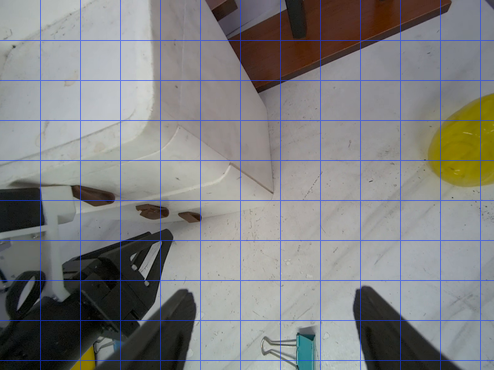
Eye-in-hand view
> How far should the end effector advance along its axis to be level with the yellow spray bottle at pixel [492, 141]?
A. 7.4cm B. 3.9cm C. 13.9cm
C.
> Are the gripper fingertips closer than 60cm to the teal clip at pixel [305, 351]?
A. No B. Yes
B.
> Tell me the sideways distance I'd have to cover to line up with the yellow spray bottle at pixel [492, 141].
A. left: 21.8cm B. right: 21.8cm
B.
